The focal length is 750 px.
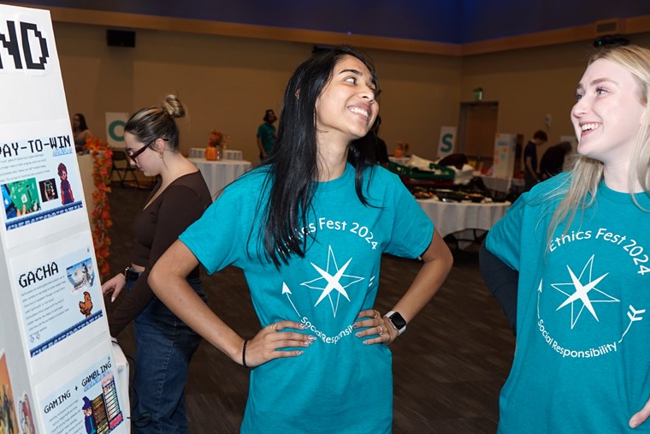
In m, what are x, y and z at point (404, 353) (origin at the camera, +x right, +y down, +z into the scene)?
(0.57, 0.98, 5.42)

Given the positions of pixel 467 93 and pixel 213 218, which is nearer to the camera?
pixel 213 218

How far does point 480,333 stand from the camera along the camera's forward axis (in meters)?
6.10

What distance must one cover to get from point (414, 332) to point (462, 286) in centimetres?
213

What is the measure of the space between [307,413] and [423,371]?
3.40 m

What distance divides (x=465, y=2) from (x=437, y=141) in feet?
11.1

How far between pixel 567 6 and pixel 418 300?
14525 mm

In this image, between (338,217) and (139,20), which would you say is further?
(139,20)

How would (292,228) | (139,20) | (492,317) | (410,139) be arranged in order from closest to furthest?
(292,228) < (492,317) < (139,20) < (410,139)

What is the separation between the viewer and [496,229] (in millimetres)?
1806

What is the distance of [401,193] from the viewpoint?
1997 mm

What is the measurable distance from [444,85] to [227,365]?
14733 millimetres

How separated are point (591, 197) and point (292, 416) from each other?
2.71ft

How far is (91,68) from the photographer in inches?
610

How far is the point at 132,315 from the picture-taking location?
8.02ft

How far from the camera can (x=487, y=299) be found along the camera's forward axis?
294 inches

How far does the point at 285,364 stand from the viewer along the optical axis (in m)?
1.77

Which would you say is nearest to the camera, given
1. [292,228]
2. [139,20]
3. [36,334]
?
[36,334]

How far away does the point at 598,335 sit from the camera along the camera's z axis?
1463mm

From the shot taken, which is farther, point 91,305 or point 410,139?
point 410,139

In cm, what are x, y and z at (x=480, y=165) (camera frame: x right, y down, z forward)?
(318, -105, 1552)

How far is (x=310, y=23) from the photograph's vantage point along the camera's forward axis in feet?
55.8

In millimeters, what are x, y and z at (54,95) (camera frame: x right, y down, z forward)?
(-623, -280, 1695)
